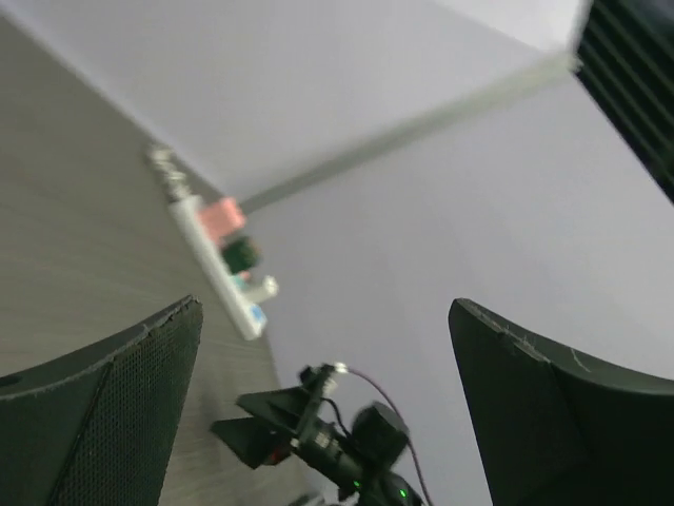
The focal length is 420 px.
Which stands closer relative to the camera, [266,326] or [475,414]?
[475,414]

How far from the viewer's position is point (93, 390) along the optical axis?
8.1cm

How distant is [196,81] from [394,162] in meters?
0.505

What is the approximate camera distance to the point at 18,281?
15.51 inches

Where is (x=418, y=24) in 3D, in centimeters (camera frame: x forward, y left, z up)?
(77.8, -15.3, 43.7)

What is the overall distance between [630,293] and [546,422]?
0.899m

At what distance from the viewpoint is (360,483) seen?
0.524m

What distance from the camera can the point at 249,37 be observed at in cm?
69.0

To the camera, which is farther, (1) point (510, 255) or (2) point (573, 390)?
(1) point (510, 255)

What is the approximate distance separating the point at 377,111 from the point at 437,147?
0.176 metres

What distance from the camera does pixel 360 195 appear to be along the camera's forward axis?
1038 millimetres

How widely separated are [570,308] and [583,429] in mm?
876

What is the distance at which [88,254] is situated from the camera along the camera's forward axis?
0.501m

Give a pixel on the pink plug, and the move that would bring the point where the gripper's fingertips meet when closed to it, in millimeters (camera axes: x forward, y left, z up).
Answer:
(219, 218), offset (615, 216, 86)

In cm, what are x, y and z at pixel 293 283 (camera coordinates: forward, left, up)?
(101.8, 11.0, -6.8)

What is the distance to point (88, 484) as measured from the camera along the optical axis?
0.260 feet

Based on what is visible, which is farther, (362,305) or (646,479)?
(362,305)

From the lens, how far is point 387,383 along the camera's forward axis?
2.929 ft
